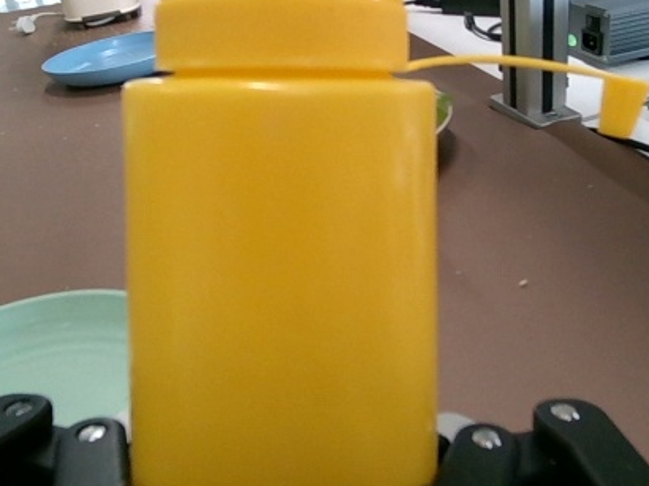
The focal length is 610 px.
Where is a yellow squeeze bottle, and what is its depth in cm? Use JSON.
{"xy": [280, 154], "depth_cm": 7.8}
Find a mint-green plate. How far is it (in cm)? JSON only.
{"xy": [59, 344], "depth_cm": 31.0}
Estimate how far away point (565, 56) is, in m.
0.484
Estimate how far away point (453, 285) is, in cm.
33.0
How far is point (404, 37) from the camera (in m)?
0.094
